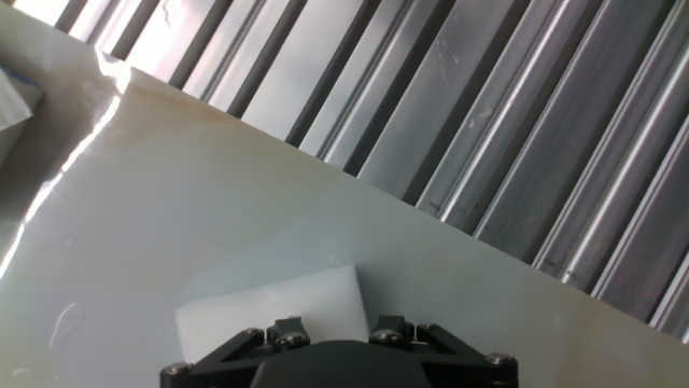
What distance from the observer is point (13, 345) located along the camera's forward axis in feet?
0.970

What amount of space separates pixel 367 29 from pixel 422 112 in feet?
0.201

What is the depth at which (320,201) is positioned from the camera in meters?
0.295

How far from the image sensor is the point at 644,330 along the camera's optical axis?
0.948ft

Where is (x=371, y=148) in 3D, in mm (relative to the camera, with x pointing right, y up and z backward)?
(15, 25, -297)

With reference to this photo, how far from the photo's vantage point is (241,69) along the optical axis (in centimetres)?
30.0

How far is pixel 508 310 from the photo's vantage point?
0.954 feet

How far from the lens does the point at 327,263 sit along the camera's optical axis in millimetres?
293

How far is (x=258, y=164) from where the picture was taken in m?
0.296

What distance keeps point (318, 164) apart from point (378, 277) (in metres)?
0.078

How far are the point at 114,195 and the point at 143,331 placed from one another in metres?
0.084

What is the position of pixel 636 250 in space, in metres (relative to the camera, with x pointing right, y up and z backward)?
(0.173, -0.036, -0.292)

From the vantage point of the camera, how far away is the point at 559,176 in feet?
0.967

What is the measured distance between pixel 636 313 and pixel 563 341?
0.047 meters

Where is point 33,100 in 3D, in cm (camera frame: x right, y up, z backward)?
(-18.8, 5.3, -29.2)

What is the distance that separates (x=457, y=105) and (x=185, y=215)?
17.8 centimetres

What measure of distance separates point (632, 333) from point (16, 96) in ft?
1.227

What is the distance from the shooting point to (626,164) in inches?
11.59
